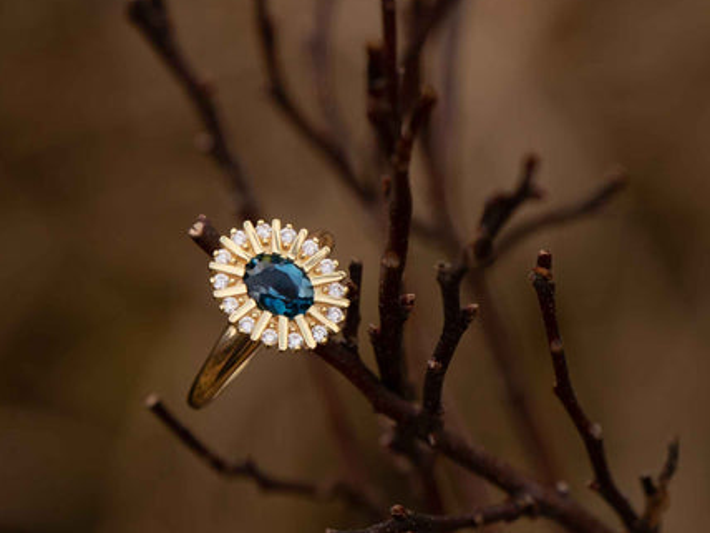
The ring located at (269, 298) sits 6.8 inches from the camera.
